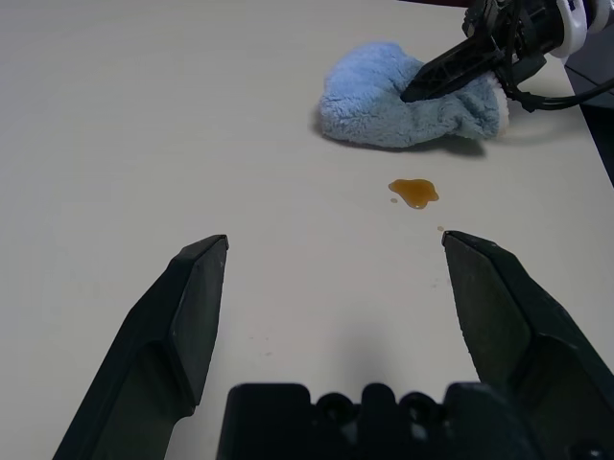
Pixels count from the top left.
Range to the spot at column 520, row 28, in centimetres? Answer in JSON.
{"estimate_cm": 27.2}
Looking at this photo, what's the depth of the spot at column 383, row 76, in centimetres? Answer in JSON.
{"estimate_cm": 31.2}
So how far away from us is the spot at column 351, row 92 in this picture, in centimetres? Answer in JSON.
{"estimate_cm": 30.4}
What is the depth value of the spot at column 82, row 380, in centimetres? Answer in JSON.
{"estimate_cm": 15.7}
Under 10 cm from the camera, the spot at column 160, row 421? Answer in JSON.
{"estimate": true}
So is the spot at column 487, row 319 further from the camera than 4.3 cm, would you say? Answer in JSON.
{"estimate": true}
